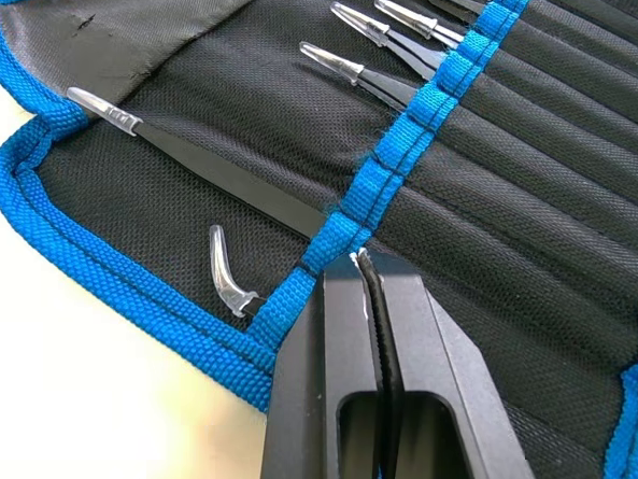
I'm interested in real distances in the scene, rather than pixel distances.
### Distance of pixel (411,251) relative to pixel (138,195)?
7.3 cm

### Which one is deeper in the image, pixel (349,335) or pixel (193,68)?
pixel (193,68)

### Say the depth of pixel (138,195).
11.1 cm

